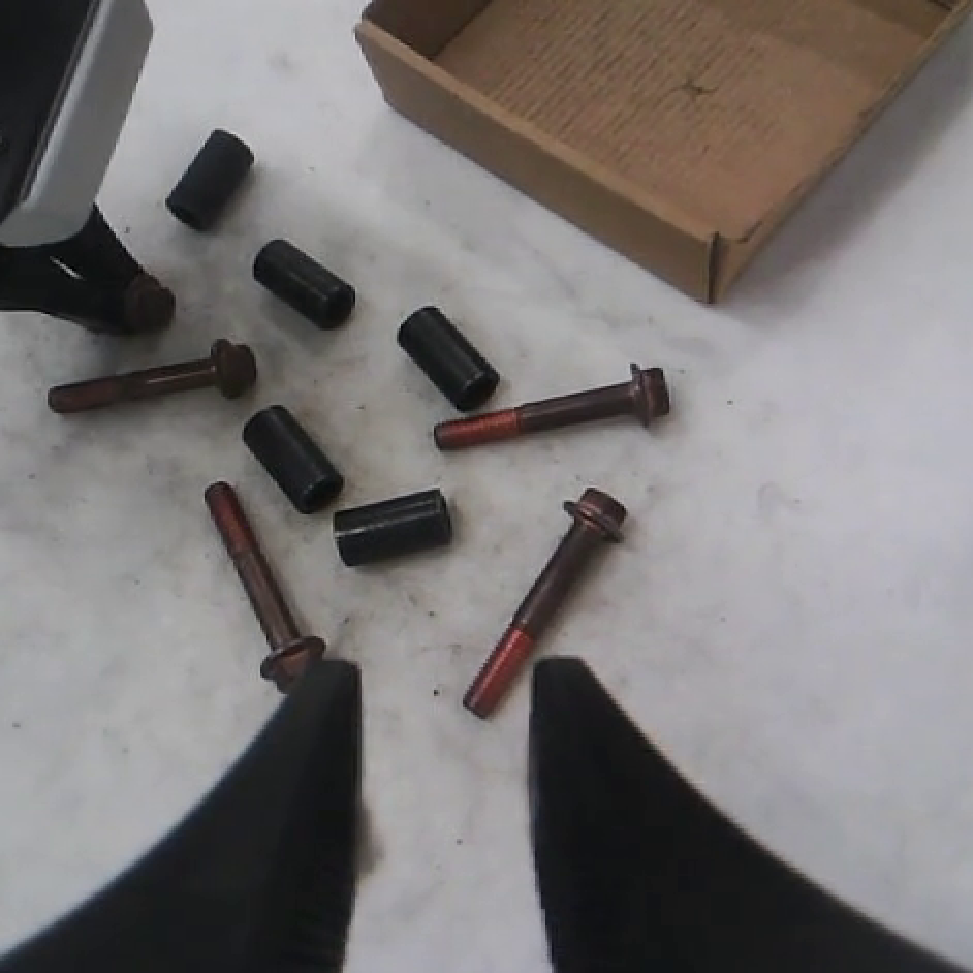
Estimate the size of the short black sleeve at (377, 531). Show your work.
True span ≈ 3.7 cm
Edges: (335, 542), (452, 514)
Span in pixels = √((452 − 335)² + (542 − 514)²) = 120 px
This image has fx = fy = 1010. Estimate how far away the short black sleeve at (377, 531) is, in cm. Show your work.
Distance = focal length × true span / span in pixels = 1010 × 3.7 / 120 = 31.1 cm
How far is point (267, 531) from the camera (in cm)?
33.1
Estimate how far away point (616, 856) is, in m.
0.077
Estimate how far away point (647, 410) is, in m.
0.310
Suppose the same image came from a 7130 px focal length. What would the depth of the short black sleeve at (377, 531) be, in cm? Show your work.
Distance = focal length × true span / span in pixels = 7130 × 3.7 / 120 = 219.8 cm
